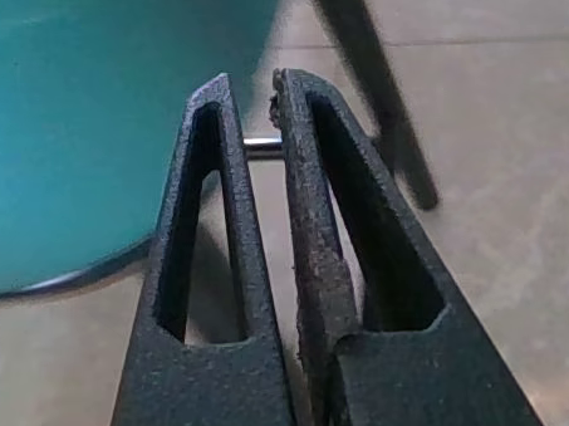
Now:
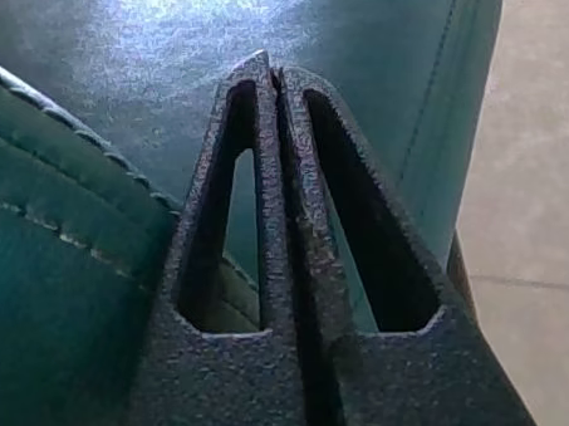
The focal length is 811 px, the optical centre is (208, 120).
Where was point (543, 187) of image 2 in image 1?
out of view
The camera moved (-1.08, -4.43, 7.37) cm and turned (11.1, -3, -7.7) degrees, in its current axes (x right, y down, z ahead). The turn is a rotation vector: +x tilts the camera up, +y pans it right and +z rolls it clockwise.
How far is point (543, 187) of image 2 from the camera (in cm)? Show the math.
Same point in image 1: out of view, so can't triangulate
Depth ≈ 99.1 cm
